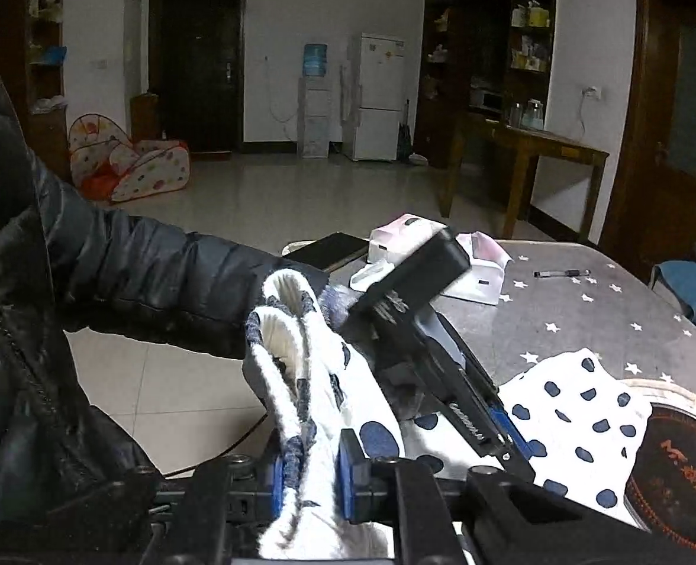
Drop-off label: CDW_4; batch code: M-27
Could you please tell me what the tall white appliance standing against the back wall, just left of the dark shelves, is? It is a refrigerator.
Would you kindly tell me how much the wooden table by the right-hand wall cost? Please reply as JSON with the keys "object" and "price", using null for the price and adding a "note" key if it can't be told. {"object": "wooden table", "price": null, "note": "The price can't be told from the photo."}
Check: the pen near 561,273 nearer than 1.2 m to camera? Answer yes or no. yes
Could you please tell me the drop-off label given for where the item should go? CDW_4
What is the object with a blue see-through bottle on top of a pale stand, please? It is a water dispenser.
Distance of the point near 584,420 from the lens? 0.38 m or so.
